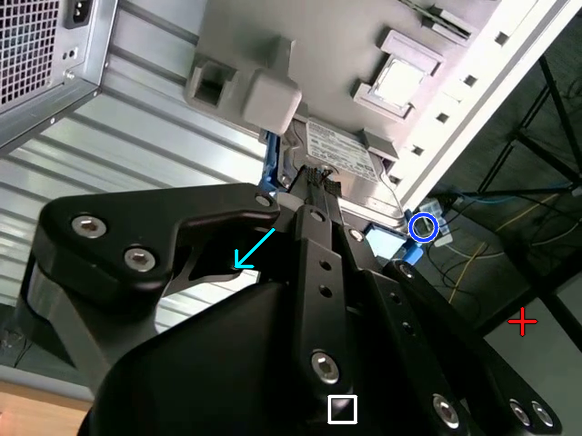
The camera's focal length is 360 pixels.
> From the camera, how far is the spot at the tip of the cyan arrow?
It's roughly 10.9cm from the lens.
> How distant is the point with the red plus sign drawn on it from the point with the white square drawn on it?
Around 183.9cm.
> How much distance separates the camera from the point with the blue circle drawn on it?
About 140.3cm.
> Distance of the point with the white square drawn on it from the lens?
Estimated at 6.1cm.
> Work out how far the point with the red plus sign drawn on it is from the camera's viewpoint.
154.5cm.
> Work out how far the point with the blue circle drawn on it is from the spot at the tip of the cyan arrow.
Roughly 140.2cm.
